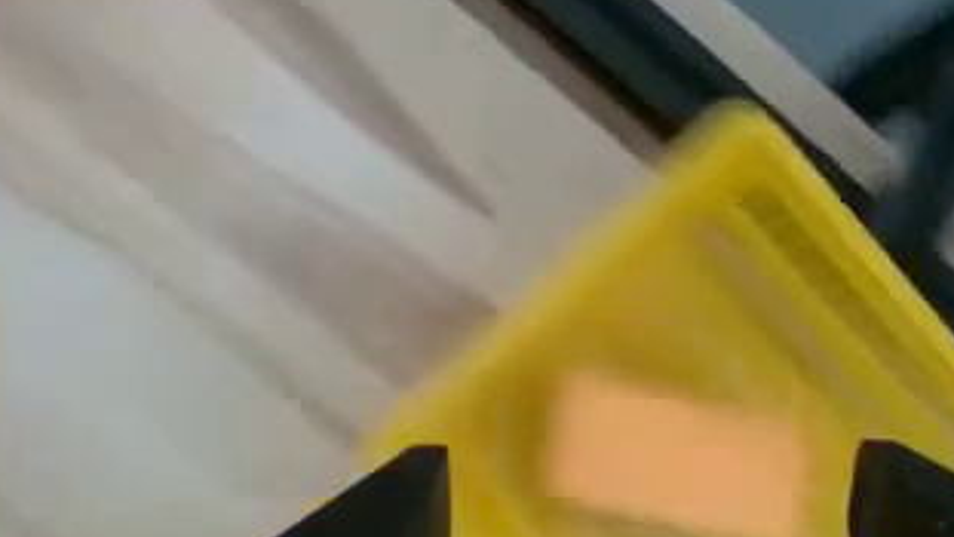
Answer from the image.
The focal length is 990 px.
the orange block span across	2.9 centimetres
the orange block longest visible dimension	6.4 centimetres
